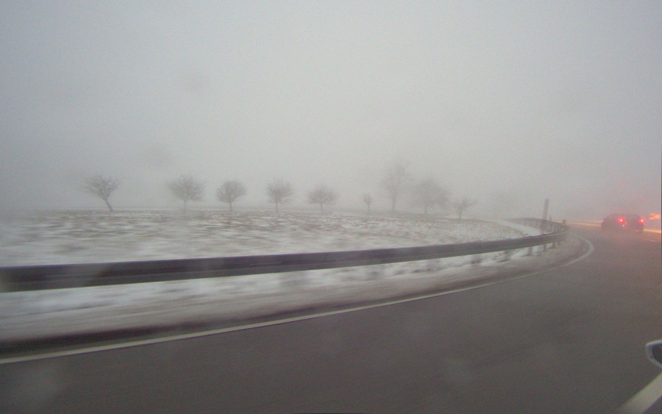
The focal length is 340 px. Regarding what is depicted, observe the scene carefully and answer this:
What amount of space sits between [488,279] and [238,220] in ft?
63.4

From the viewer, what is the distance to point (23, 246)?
399 inches

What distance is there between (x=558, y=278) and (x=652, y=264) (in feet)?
16.8

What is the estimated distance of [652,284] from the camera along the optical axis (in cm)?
772

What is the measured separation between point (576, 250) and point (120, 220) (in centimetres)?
2375

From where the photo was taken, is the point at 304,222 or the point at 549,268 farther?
the point at 304,222

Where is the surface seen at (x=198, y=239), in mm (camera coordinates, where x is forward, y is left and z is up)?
(13373, 5318, -1119)

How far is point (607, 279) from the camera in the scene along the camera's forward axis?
327 inches

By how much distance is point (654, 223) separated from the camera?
30.5 m

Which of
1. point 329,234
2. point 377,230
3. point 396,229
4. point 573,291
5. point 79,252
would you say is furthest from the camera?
point 396,229

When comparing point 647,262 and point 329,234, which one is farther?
point 329,234

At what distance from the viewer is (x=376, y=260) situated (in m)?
6.97

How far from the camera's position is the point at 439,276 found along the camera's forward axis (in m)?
7.61

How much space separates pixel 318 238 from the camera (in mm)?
16123

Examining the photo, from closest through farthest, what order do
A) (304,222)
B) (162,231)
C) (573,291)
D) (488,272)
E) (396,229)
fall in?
(573,291) → (488,272) → (162,231) → (396,229) → (304,222)

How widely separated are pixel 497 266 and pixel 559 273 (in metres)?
1.50

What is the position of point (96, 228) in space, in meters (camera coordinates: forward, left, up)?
(16.03, 11.21, -0.88)

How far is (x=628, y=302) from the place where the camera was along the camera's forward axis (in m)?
6.12

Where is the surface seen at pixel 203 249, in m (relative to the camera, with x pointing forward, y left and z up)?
(10.82, 4.13, -1.23)

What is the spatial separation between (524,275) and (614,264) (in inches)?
177

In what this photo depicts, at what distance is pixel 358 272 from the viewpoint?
10269mm

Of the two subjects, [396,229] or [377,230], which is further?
[396,229]

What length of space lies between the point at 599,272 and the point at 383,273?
5.85 meters
